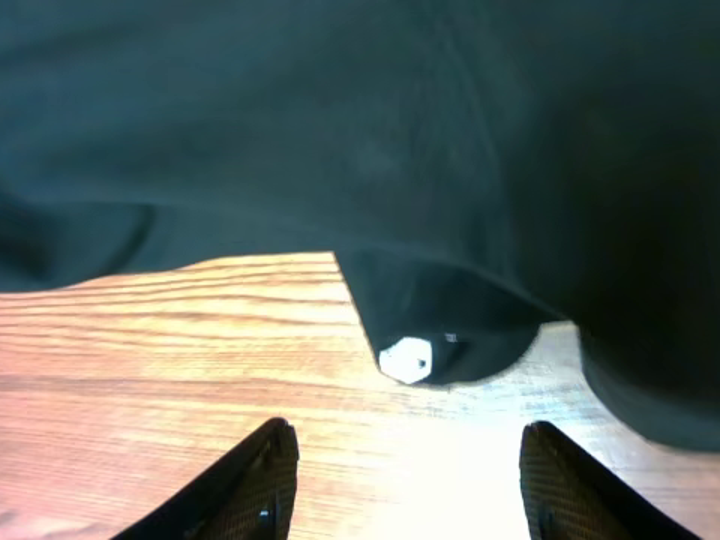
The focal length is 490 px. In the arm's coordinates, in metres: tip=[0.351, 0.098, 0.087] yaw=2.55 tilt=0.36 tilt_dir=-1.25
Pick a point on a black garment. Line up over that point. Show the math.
Black garment: at (609, 159)
Going straight down, the gripper lands at: (479, 314)
Error right in the image: about 0.041 m
Error up in the image: about 0.056 m
Image right, in the arm's axes = (cos(yaw), sin(yaw)) = (cos(2.55), sin(2.55)) = (-0.830, 0.558)
Image up, in the arm's axes = (-sin(yaw), cos(yaw)) = (-0.558, -0.830)
Move = error right * image right + error up * image up = 0.041 * (-0.830, 0.558) + 0.056 * (-0.558, -0.830) = (-0.065, -0.024) m
Goal = tip + move = (0.351, 0.098) + (-0.065, -0.024) = (0.286, 0.074) m
Length of the move = sqrt((-0.065)^2 + (-0.024)^2) = 0.069 m
Lined up to begin with (within 0.02 m)? 0.069 >= 0.02, so no
